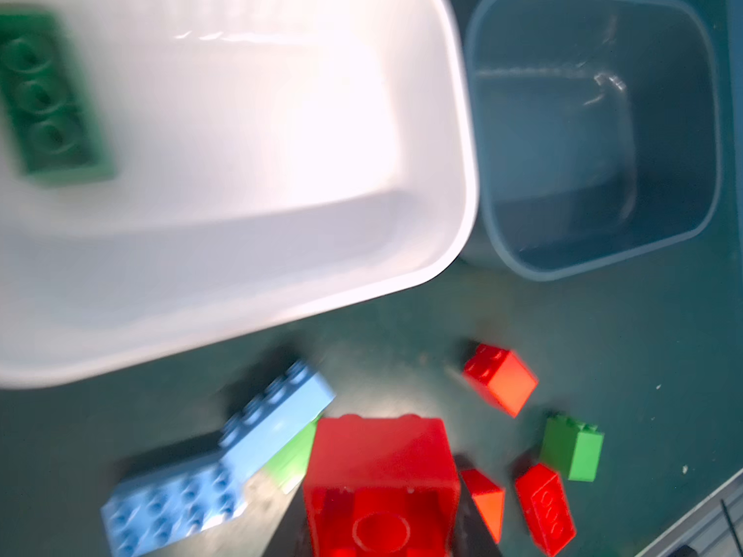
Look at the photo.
Q: If the camera focused exactly on the small blue lego @ x=278, y=414, would the red lego @ x=382, y=480 be blurred because it lies behind the focus or in front of the focus?
A: in front of the focus
Q: Does the red lego @ x=382, y=480 fail to be farther from the camera than the small blue lego @ x=278, y=414?
A: yes
